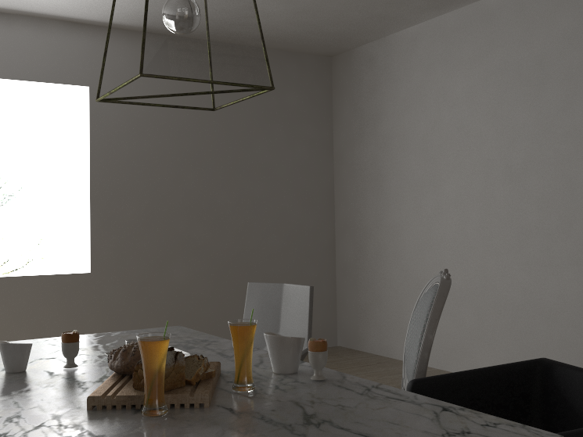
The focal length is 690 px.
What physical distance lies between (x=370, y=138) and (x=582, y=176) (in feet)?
6.11

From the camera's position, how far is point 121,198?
476 cm

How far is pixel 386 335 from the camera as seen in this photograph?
16.9 feet

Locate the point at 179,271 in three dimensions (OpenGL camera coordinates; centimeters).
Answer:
(-80, -38, -498)

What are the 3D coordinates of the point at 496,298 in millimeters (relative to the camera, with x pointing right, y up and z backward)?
(1250, -486, -4263)

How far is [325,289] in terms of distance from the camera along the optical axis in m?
5.64

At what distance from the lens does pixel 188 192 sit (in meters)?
5.03

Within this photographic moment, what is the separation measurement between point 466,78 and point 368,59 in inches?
41.7

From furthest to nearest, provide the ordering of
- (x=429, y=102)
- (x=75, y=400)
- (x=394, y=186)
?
(x=394, y=186)
(x=429, y=102)
(x=75, y=400)

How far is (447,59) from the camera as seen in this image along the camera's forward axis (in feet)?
15.1

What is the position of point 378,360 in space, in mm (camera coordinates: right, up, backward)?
(623, -1022, -5019)

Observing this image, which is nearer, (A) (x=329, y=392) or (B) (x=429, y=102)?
(A) (x=329, y=392)

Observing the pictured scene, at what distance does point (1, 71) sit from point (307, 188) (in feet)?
7.91

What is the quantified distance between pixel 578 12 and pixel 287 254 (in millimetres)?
2716

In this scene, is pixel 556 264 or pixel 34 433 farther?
pixel 556 264

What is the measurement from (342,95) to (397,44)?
0.74 meters

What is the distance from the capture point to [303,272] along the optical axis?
18.1 feet

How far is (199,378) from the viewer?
160 centimetres

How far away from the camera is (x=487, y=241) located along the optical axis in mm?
4314

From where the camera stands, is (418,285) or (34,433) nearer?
(34,433)

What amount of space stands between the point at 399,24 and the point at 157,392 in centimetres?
395

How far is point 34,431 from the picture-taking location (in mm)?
1337

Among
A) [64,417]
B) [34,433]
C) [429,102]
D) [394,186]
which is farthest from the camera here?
[394,186]
